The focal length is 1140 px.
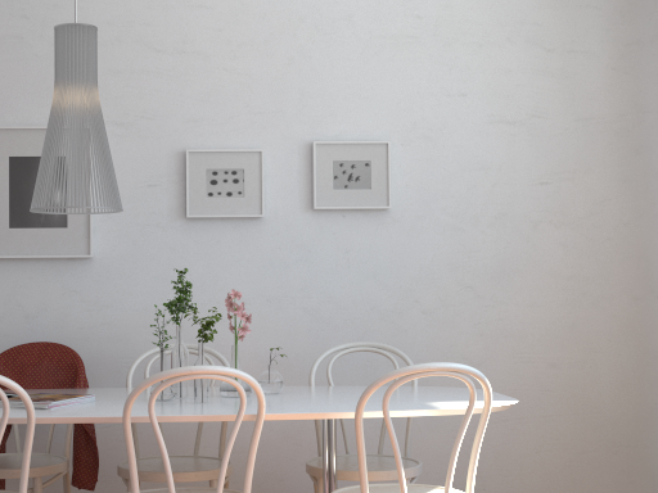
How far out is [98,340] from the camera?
4.49 metres

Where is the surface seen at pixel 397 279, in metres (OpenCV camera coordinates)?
(0.28, 0.13, 4.66)

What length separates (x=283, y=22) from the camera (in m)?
4.64

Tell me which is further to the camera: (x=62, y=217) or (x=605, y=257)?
(x=605, y=257)

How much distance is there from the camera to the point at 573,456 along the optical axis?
4730 mm

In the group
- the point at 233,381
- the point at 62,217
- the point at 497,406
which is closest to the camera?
the point at 233,381

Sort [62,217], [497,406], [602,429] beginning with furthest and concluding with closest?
1. [602,429]
2. [62,217]
3. [497,406]

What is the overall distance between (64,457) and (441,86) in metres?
2.11

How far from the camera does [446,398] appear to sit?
142 inches

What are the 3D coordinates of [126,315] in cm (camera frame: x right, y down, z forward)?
(-81, 28, 451)

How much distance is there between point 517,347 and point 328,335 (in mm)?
771

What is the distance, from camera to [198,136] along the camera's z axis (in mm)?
4577

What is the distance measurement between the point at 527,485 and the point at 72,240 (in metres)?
2.08

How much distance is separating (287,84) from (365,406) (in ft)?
5.63

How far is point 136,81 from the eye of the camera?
4554mm

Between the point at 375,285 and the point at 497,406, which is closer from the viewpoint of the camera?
the point at 497,406

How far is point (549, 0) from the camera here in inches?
189

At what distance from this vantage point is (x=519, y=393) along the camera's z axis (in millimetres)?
4710

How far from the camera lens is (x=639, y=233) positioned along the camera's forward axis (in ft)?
15.8

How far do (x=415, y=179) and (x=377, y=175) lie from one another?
0.17 metres

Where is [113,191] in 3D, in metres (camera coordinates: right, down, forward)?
(-0.67, -0.17, 3.50)

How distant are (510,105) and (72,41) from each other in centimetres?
199

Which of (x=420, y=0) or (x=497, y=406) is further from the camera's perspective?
(x=420, y=0)
